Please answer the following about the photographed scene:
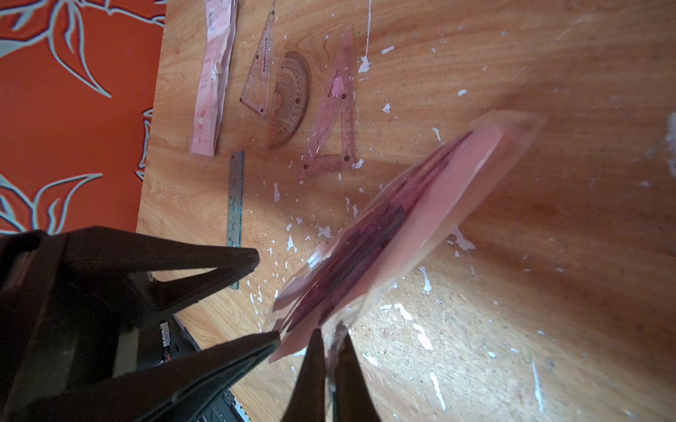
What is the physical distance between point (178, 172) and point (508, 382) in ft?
1.617

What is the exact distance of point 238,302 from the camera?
282mm

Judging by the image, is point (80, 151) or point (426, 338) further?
point (80, 151)

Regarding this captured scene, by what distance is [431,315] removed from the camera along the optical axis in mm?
151

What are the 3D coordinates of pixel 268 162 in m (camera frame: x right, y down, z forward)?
(-0.070, -0.045, 0.267)

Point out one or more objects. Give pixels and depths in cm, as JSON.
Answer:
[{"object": "protractor", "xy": [292, 99], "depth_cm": 24.7}, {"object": "grey steel ruler", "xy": [236, 197], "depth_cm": 30.0}]

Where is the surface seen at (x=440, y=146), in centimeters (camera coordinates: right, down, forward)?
(7.2, -3.6, 15.5)

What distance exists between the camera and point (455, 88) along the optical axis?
152 mm

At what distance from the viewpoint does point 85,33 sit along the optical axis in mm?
474

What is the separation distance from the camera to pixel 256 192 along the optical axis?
0.277m

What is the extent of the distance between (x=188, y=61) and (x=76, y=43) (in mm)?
253

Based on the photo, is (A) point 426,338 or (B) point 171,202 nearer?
(A) point 426,338

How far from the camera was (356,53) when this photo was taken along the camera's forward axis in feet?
0.662

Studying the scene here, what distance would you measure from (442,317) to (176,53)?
1.995ft

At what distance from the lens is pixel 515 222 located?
129 millimetres

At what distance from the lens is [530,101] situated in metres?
0.129

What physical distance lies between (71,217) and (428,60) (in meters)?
0.722

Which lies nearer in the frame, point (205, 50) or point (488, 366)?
point (488, 366)
